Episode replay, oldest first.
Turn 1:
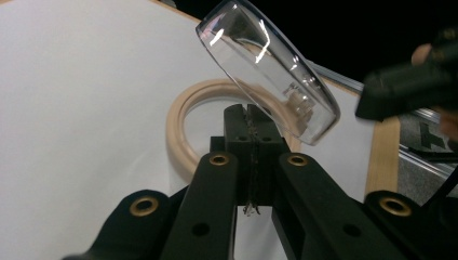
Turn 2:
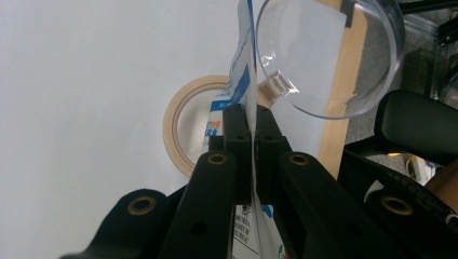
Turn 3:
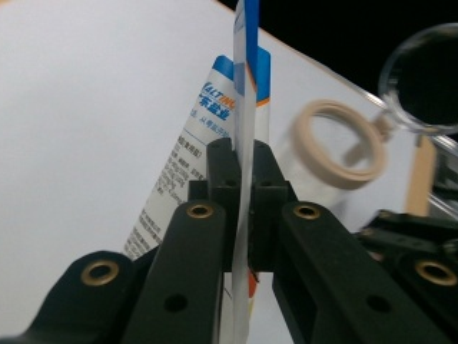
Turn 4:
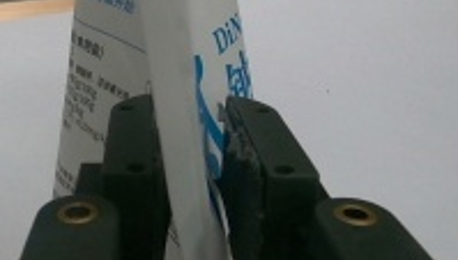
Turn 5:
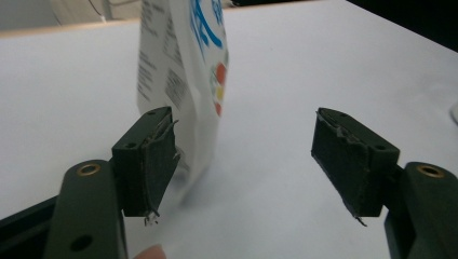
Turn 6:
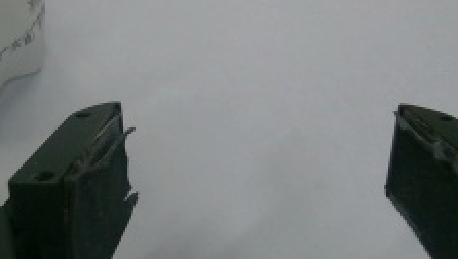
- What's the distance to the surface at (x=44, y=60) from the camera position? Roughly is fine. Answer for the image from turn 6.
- The camera is 7 in from the surface at (x=44, y=60).
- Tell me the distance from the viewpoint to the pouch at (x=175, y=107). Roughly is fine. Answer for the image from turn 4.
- 3 in from the camera.
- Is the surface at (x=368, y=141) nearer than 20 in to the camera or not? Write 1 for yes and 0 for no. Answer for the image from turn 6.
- 1
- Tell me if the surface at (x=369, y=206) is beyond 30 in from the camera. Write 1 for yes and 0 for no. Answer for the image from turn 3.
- 0
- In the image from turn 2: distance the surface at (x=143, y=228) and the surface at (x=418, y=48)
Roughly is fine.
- It's about 58 in.
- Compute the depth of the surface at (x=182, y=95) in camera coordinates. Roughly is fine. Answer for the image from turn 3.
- Looks like 14 in.
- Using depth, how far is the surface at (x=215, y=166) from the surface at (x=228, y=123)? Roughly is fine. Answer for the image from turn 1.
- Around 1 in.
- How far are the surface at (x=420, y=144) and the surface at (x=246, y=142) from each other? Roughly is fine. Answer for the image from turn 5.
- Looks like 7 in.
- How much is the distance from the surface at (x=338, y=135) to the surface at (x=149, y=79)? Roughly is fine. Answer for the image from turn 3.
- approx 9 in
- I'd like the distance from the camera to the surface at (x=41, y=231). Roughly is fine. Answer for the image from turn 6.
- The depth is 3 in.
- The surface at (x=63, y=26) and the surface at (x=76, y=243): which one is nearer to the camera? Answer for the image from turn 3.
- Going with the surface at (x=76, y=243).
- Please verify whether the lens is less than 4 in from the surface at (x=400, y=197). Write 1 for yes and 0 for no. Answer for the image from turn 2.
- 1
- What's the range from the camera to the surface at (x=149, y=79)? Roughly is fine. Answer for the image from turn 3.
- It's roughly 13 in from the lens.
